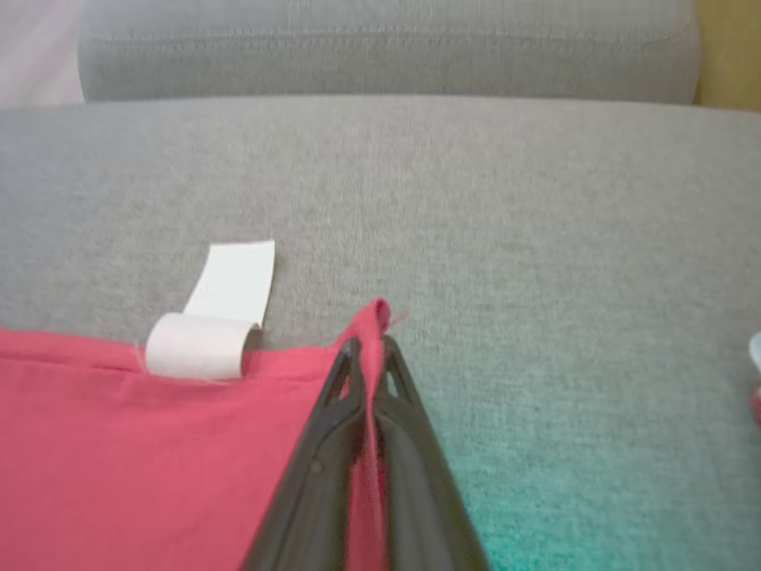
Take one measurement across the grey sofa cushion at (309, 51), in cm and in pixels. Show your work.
Real span ≈ 51.1 cm
Opposite edges: (79, 51), (699, 51)
Span in pixels = 699 - 79 = 620 px
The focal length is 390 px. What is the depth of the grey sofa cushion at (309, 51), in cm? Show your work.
Distance = focal length * real span / span in pixels = 390 * 51.1 / 620 = 32.1 cm
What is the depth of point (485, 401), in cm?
11.2
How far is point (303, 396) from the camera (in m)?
0.111
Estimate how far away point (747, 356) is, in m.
0.118
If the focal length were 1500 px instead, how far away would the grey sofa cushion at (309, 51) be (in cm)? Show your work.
Distance = focal length * real span / span in pixels = 1500 * 51.1 / 620 = 123.6 cm
